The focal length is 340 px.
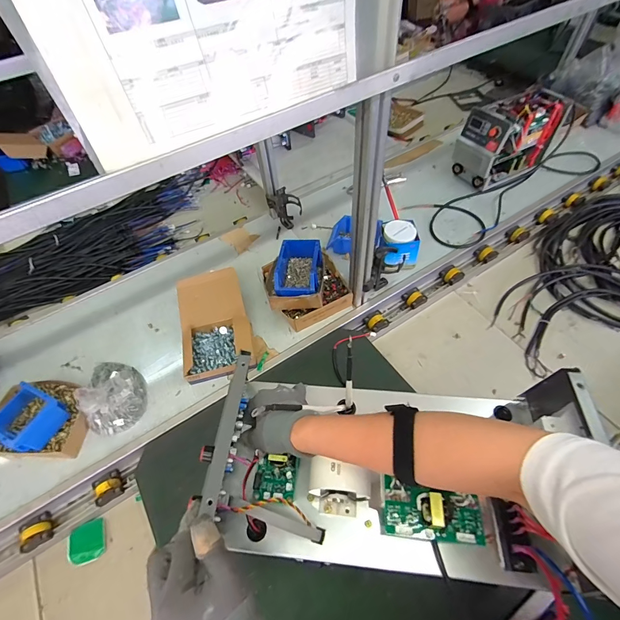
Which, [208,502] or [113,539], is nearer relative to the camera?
[208,502]

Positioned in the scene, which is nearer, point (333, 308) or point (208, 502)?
point (208, 502)

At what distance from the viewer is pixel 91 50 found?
0.317 m

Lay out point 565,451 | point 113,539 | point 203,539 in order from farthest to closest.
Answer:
point 113,539 > point 203,539 > point 565,451

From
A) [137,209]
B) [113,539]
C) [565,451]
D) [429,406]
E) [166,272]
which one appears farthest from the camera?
[137,209]

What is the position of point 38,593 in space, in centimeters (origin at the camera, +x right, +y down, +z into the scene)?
(-53.7, 56.1, 66.8)

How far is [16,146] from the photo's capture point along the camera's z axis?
1.437 m

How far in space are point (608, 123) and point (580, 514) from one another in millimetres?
1859

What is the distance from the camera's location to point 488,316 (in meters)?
0.996

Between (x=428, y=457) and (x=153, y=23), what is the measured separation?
0.488 meters

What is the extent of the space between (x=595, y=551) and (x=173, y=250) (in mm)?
1244

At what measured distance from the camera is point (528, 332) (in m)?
0.945

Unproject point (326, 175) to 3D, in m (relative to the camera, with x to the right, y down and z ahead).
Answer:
(0.065, -0.517, 1.299)

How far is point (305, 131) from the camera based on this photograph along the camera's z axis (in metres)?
1.499

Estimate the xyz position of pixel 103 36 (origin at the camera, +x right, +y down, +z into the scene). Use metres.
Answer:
(-0.193, -0.256, 0.315)

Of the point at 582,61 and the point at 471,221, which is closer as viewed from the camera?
the point at 471,221

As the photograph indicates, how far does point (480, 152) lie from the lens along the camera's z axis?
111.1cm

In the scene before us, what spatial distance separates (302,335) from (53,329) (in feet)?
2.364

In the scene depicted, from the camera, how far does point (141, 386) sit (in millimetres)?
819

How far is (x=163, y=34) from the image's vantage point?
332 millimetres

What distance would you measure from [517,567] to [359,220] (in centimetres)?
58.1

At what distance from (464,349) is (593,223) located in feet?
2.497

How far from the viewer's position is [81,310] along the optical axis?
1.007m
